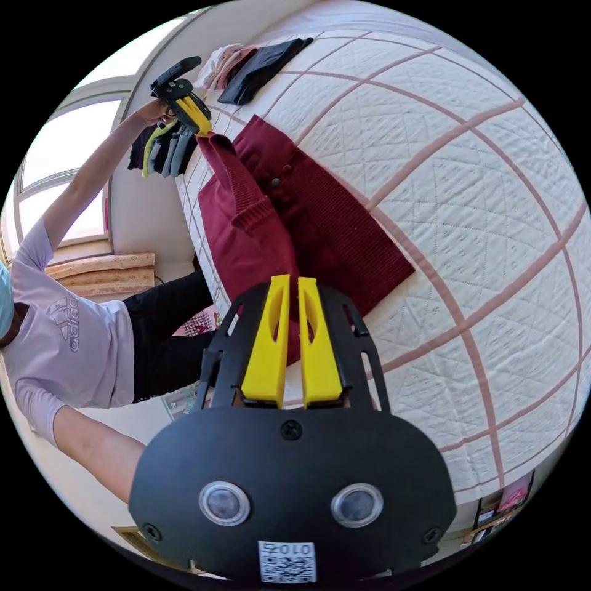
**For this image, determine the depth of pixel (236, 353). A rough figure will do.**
It's 7 cm away.

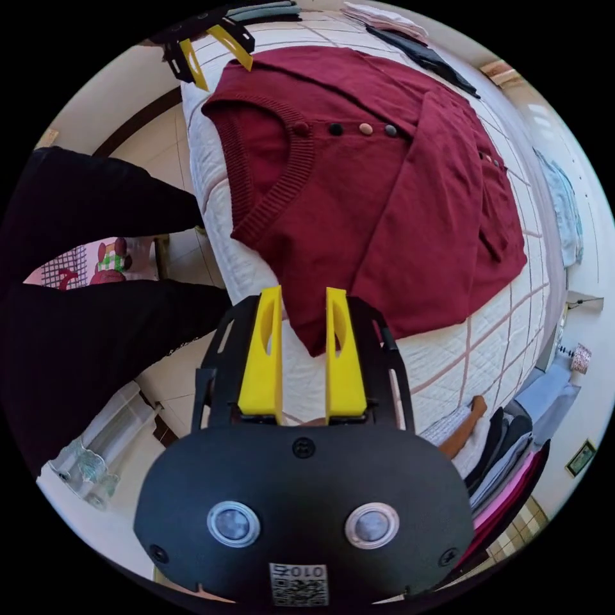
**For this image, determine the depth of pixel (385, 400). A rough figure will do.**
It's 6 cm away.

